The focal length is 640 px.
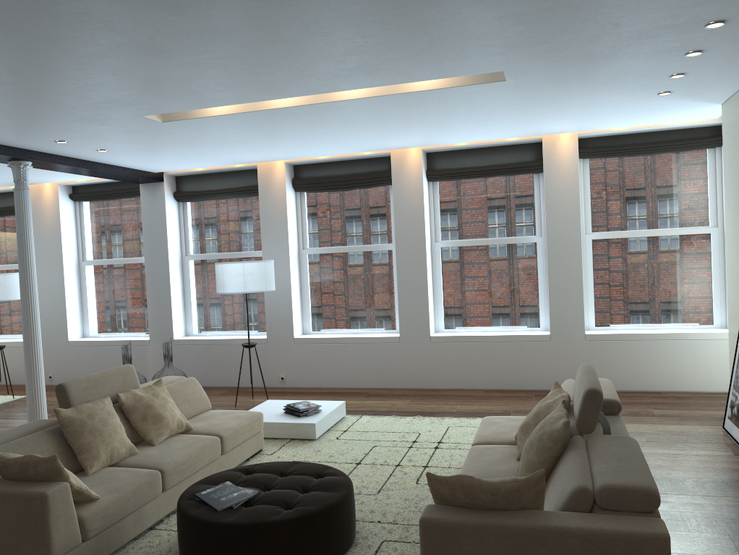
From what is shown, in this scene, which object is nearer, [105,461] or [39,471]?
[39,471]

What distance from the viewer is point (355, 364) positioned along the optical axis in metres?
8.32

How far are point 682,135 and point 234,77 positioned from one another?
5.43 metres

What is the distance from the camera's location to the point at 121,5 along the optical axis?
3111 millimetres

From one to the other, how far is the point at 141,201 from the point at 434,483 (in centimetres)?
744

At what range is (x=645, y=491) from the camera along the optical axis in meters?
2.69

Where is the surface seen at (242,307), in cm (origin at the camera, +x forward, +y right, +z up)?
(909, -180, -42)

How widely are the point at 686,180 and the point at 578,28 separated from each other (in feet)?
14.6

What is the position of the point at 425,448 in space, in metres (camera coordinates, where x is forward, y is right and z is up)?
(5.57, 0.49, -1.49)

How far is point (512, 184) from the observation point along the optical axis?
26.3 feet

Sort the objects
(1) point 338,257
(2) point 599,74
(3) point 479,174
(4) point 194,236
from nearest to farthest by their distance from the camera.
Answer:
(2) point 599,74 < (3) point 479,174 < (1) point 338,257 < (4) point 194,236

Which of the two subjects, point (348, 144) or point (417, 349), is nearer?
point (348, 144)

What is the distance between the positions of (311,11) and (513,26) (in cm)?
119

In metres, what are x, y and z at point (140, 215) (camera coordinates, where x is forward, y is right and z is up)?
(9.53, -3.40, 0.92)

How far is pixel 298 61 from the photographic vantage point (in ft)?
13.6

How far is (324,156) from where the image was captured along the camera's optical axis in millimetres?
8303

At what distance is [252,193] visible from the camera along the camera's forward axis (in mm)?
8850

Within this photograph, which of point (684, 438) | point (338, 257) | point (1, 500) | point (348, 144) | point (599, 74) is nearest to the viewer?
point (1, 500)

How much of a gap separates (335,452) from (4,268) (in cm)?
737

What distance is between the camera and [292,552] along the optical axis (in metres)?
3.40

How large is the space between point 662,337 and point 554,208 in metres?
1.91

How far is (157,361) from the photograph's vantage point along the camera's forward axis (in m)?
9.14

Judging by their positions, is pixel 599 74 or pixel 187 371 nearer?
pixel 599 74
